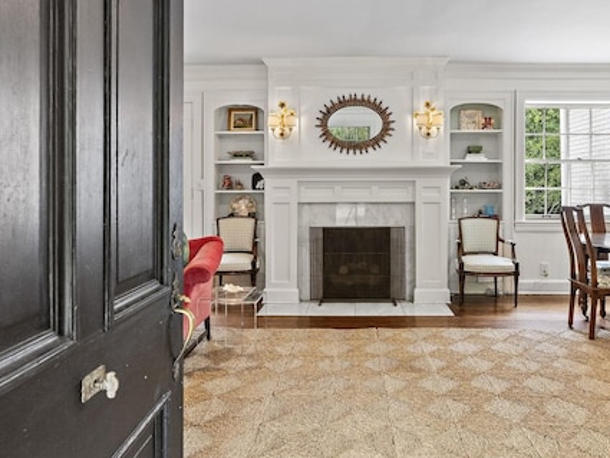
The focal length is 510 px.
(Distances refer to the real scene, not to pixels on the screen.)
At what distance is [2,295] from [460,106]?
5.73 metres

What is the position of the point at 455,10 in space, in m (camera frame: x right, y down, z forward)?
(1.19, -1.73, 3.86)

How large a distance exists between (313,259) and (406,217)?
1.09 metres

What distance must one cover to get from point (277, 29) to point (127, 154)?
3867 mm

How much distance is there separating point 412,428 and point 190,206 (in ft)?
13.4

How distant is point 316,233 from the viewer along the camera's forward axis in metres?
5.48

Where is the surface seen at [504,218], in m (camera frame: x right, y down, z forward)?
(2.25, -0.11, 5.51)

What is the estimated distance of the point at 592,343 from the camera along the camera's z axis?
11.7 feet

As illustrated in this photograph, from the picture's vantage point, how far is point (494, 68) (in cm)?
536

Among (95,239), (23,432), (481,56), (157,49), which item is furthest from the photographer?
(481,56)

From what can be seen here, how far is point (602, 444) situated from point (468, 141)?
415 centimetres

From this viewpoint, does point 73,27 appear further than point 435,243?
No

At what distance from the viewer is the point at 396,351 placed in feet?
11.7

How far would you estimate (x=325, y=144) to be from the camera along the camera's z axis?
5388 mm

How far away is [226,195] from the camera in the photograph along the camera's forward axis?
6.05m

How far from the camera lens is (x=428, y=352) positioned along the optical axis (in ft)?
11.5

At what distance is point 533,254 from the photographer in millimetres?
5502

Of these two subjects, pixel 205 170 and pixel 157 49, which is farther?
pixel 205 170

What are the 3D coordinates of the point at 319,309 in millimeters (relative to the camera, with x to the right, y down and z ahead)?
(155, 792, 5047)

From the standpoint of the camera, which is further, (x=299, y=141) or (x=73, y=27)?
(x=299, y=141)

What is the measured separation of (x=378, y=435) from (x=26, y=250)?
2.01 meters

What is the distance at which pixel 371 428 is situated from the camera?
2377mm

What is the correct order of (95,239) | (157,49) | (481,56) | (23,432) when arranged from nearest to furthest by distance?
(23,432) < (95,239) < (157,49) < (481,56)
